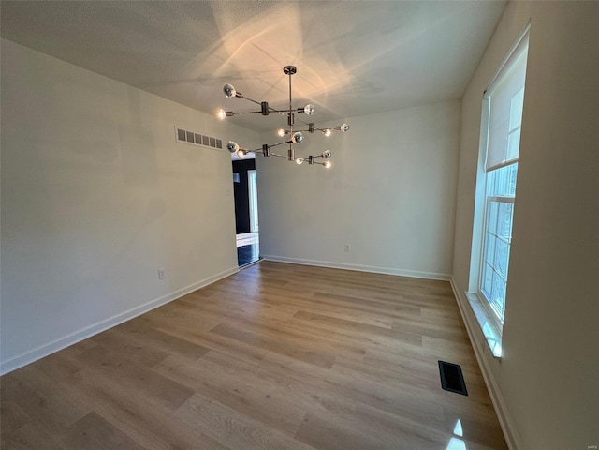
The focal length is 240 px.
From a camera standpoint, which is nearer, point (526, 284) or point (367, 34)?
point (526, 284)

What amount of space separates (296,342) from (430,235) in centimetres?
261

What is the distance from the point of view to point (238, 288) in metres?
3.54

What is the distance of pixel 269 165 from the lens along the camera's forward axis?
4.74 metres

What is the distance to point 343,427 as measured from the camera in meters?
1.41

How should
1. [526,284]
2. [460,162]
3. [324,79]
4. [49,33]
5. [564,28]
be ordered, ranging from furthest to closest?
1. [460,162]
2. [324,79]
3. [49,33]
4. [526,284]
5. [564,28]

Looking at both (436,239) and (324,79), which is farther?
(436,239)

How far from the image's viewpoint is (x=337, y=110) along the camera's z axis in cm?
354

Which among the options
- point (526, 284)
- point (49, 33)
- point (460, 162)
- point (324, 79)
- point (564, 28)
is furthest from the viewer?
point (460, 162)

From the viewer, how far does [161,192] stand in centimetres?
300

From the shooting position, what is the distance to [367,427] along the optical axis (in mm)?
1401

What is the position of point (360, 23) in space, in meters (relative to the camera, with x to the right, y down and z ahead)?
(0.43, -1.42, 1.71)

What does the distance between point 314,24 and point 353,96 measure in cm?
143

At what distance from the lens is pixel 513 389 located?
128 centimetres

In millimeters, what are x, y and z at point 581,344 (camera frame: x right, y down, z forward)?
(916, 387, 784)

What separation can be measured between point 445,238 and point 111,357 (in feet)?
13.6

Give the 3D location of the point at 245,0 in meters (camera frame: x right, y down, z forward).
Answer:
(-0.34, -1.40, 1.51)

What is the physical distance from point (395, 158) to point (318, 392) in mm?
3267

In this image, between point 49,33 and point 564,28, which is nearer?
point 564,28

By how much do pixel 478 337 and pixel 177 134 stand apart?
387cm

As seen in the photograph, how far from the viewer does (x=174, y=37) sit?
185cm

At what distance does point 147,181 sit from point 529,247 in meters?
3.41

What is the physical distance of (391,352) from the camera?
6.66 ft
